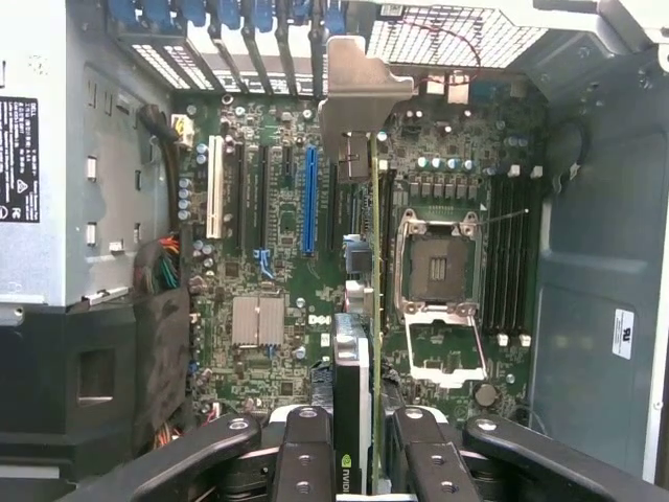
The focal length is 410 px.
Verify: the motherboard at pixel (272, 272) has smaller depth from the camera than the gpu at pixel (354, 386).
nope
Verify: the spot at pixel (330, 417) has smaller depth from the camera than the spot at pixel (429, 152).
yep
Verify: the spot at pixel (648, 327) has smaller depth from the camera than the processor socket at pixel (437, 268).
yep
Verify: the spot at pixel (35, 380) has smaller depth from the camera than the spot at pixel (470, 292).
yep
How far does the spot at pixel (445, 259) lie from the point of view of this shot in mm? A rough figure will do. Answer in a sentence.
That's 368 millimetres.
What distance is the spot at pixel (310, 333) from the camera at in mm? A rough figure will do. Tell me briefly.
Roughly 370 millimetres from the viewpoint.
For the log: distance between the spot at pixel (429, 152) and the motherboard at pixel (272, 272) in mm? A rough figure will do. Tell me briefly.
Just about 174 millimetres.
